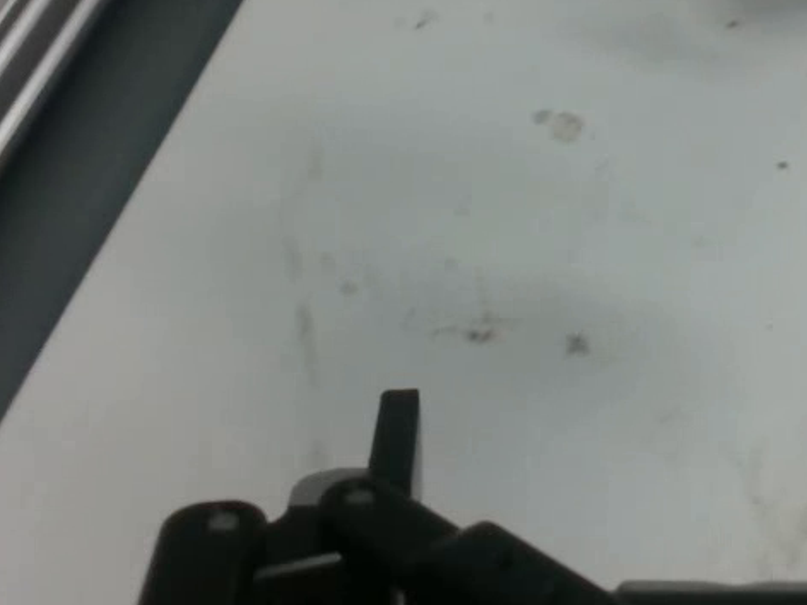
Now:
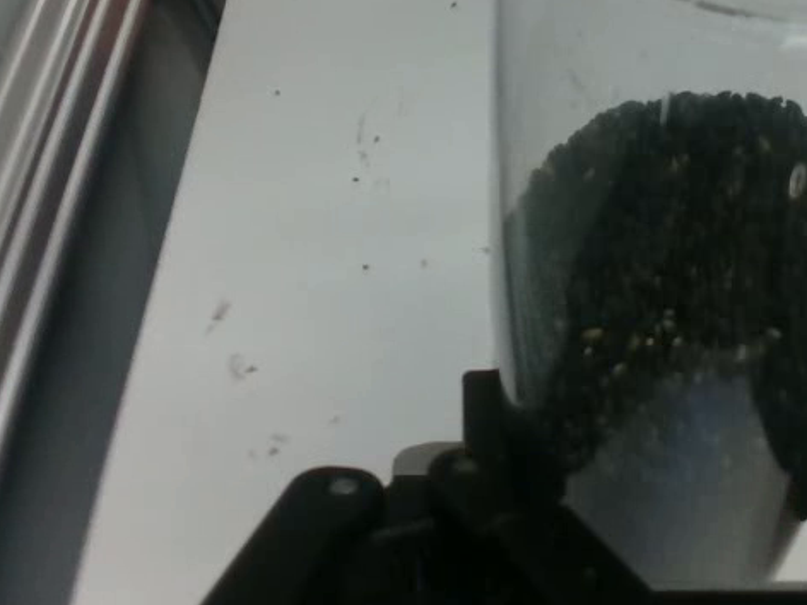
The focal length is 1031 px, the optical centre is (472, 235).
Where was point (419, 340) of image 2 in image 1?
out of view
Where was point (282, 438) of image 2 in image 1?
[432, 17]
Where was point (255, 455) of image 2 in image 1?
[401, 24]
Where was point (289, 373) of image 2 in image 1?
out of view
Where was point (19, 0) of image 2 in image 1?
out of view
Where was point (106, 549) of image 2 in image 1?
[238, 62]
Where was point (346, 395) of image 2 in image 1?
out of view
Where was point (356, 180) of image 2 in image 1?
out of view
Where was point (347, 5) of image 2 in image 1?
out of view
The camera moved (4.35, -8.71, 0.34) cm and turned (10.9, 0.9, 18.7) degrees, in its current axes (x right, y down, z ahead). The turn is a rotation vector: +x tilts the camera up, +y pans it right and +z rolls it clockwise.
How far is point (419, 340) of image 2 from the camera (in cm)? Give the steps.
Match in image 1: out of view, so can't triangulate
Depth by eye ~ 46.8 cm
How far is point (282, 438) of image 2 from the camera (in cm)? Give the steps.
Match in image 1: (432, 17)
Lens distortion: small
With the camera's turn undone = (432, 17) rotated by (-10.9, -0.9, -18.7) degrees = (382, 239)
Shift in y = 239 - 438 = -199 px
Pixels from centre = 239 - 235 = 4 px
Depth = (focal length * move down - pixels from centre * move ahead) / shift = (1031 * (-8.71) - 4 * 0.34) / (-199) = (-8980.01 - 1.36) / (-199) = -8981.37 / (-199) = 45.1 cm
